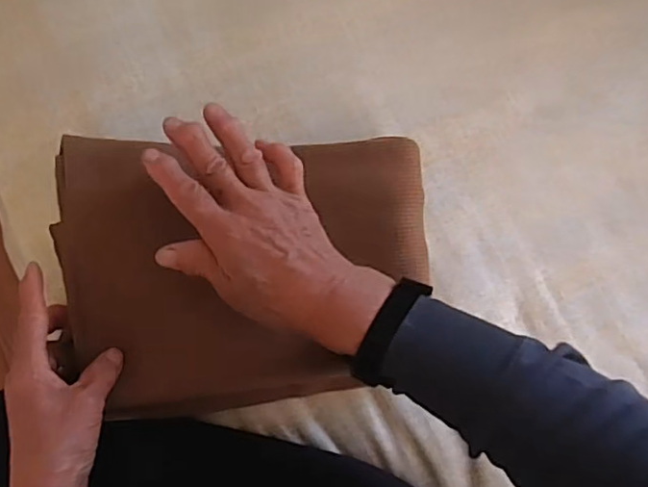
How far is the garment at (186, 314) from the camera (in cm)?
47.5
